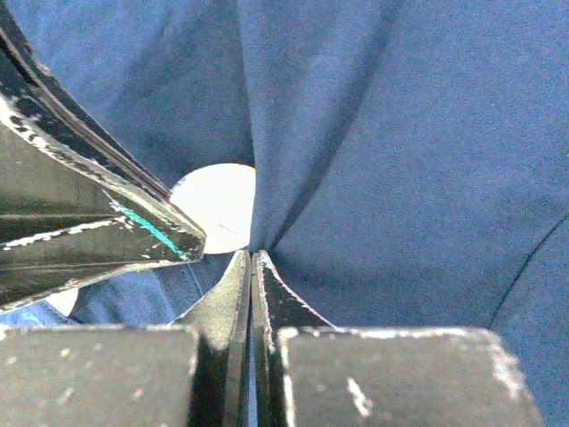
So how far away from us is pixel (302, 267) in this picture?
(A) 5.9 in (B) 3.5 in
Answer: A
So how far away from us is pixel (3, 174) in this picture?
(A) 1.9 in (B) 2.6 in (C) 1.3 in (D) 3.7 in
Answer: D
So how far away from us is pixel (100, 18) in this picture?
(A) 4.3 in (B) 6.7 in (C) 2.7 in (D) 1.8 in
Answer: B
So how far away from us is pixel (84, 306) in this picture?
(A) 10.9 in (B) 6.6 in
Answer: B
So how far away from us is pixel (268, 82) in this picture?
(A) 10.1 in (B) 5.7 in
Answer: B
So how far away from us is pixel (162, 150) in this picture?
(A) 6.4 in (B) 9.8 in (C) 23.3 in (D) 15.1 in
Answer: A
